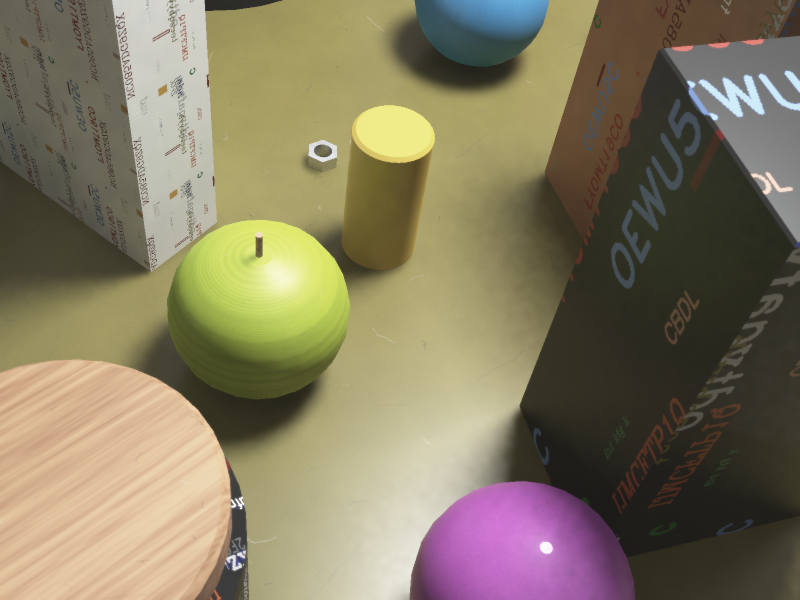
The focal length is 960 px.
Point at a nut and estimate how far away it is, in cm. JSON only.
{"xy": [324, 151], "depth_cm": 44.2}
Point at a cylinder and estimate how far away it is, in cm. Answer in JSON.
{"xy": [386, 186], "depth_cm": 36.4}
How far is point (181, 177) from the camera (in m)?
0.370
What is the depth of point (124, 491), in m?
0.212
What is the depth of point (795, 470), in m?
0.311
